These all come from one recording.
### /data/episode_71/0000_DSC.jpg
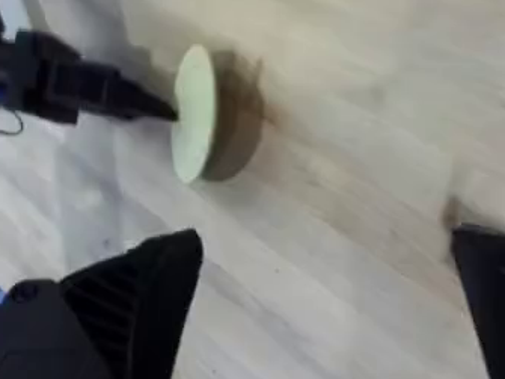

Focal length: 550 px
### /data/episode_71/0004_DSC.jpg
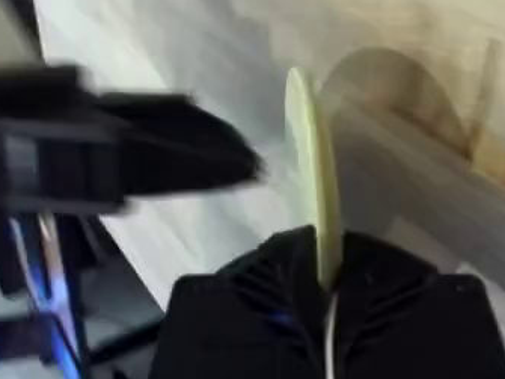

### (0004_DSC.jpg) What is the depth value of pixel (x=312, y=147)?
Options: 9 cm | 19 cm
19 cm

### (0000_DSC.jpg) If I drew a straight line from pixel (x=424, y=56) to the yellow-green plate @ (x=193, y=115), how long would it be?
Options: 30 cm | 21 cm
21 cm

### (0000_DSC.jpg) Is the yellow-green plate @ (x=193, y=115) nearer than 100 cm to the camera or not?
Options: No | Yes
Yes

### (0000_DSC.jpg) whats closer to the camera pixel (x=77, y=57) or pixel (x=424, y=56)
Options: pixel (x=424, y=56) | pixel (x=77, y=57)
pixel (x=424, y=56)

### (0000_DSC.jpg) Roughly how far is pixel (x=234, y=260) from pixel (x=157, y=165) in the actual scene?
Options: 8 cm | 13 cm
13 cm

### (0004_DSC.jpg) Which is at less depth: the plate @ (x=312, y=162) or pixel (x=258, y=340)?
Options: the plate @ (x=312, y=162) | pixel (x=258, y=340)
pixel (x=258, y=340)

